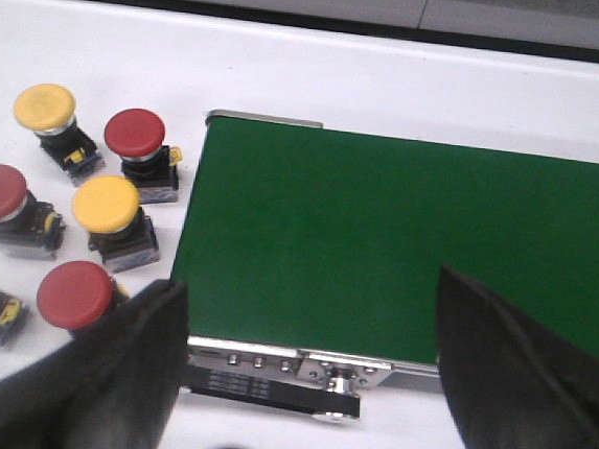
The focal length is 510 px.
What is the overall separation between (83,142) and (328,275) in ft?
0.666

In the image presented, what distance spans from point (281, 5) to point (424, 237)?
0.928 feet

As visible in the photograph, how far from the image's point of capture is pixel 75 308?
0.281 m

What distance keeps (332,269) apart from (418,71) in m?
0.253

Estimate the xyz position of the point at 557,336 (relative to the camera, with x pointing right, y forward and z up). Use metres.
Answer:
(0.043, 0.087, -0.019)

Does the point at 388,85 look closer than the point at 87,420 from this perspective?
No

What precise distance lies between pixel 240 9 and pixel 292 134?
210 millimetres

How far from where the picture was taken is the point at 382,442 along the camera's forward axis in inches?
12.84

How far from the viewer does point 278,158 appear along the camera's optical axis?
0.334 metres

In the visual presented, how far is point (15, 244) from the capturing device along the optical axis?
0.345 metres

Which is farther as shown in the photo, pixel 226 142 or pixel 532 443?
pixel 226 142

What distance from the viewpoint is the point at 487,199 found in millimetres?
328

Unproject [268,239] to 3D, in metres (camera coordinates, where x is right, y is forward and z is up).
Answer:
(-0.019, 0.308, -0.009)

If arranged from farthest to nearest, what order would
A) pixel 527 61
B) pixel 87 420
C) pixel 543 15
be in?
pixel 527 61 > pixel 543 15 > pixel 87 420

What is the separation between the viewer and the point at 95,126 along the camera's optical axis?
1.363ft

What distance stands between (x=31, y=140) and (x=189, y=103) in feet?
0.409

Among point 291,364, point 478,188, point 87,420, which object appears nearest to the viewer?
point 87,420

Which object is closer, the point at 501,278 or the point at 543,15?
the point at 501,278

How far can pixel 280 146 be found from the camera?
1.107ft

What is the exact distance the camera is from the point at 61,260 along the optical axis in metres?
0.367

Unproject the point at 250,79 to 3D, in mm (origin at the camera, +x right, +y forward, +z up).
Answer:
(-43, 448, 128)

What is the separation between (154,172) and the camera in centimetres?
35.8

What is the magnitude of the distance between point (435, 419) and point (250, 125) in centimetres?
22.4
